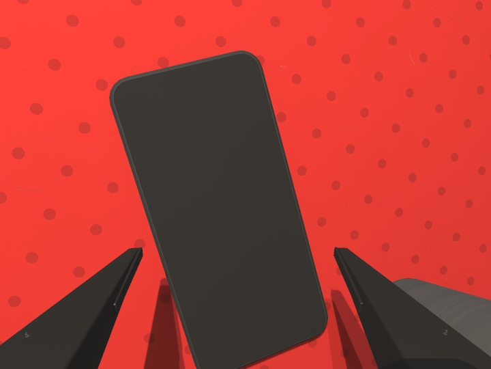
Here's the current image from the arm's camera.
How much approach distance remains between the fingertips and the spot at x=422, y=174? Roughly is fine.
69mm

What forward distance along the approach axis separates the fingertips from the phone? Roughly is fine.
33mm

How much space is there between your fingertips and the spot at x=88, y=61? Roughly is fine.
110mm

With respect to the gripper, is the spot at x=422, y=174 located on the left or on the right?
right

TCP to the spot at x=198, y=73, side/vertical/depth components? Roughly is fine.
left by 18mm, up by 64mm, forward by 51mm

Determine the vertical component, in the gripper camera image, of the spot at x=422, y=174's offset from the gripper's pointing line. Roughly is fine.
up by 7mm

